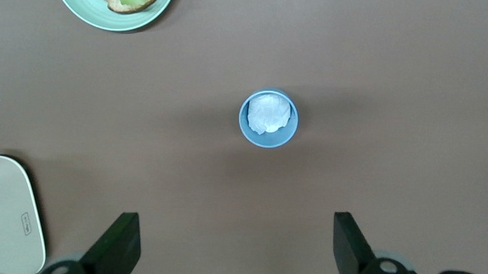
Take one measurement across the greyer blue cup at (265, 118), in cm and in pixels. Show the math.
True span ≈ 8.6 cm
Endpoints: (239, 118), (297, 118)
Apparent span = 297 - 239 = 58 px
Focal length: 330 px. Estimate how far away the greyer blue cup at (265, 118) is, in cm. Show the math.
Depth = focal length · true span / apparent span = 330 · 8.6 / 58 = 48.9 cm
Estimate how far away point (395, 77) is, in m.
0.525
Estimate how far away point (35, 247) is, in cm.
56.8
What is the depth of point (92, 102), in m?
0.554
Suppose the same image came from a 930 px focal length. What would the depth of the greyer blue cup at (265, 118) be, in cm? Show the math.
Depth = focal length · true span / apparent span = 930 · 8.6 / 58 = 137.9 cm
